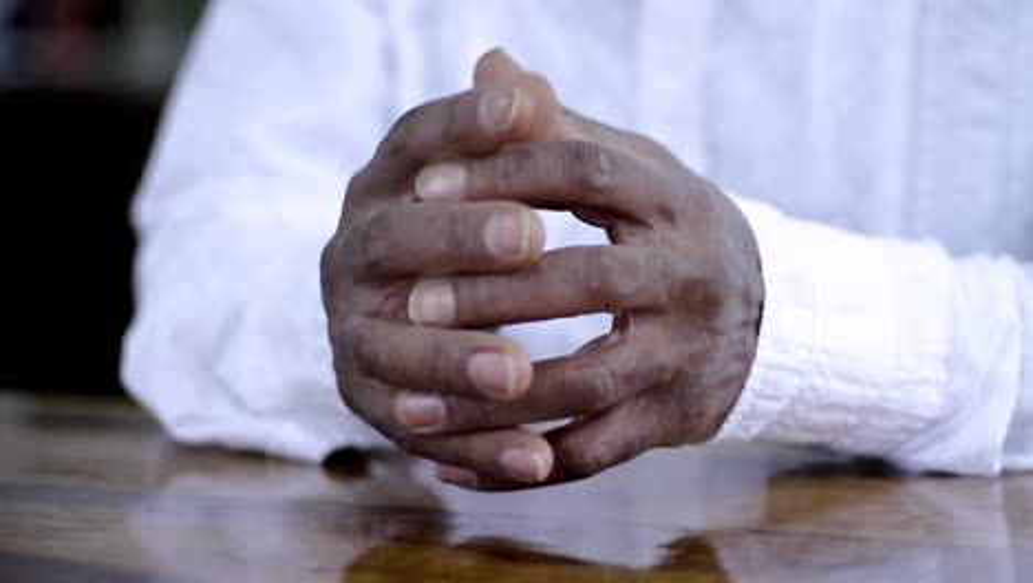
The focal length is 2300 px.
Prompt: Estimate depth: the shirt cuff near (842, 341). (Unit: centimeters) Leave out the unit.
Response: 78.3

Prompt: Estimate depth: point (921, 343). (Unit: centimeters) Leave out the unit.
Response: 79.9

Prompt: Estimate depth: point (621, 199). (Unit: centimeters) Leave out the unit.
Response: 68.7

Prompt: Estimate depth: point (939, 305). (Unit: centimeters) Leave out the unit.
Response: 80.7

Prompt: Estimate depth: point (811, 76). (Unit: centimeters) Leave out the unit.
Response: 104.7

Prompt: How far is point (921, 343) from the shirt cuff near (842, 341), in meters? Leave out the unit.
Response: 0.034

